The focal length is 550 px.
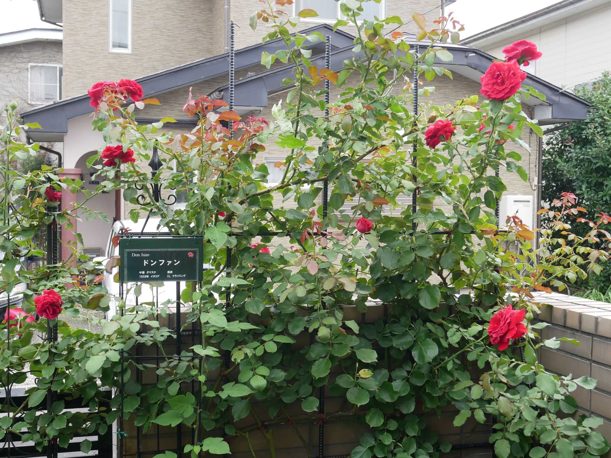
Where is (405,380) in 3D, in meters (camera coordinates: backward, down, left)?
(-2.18, 0.60, -0.40)

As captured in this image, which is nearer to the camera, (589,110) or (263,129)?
(263,129)

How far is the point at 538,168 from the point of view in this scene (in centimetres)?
947

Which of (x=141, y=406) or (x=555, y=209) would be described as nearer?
(x=141, y=406)

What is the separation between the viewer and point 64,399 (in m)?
2.19

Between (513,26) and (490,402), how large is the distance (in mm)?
13702

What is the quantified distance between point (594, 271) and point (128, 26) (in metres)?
11.4

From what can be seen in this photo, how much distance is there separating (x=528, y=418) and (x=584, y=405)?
46 centimetres

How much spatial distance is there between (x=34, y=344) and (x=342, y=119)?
1464mm

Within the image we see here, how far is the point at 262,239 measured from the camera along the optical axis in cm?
224

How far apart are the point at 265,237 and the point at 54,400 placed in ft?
3.44

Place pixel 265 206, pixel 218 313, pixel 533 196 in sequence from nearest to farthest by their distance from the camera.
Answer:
pixel 218 313, pixel 265 206, pixel 533 196

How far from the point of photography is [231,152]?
2096 mm

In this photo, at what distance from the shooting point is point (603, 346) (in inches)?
83.5

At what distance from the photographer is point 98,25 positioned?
37.5ft

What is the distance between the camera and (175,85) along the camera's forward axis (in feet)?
29.5

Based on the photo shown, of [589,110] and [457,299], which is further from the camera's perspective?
[589,110]

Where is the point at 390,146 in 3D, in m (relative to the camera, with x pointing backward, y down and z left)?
(-2.19, -0.33, -0.34)

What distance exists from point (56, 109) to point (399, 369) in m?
7.91

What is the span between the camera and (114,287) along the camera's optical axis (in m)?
6.29

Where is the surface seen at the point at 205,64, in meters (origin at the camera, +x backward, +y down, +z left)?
(-9.07, -2.72, 1.66)

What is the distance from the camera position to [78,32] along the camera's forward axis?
11352 mm

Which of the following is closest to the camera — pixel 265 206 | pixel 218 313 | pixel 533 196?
pixel 218 313
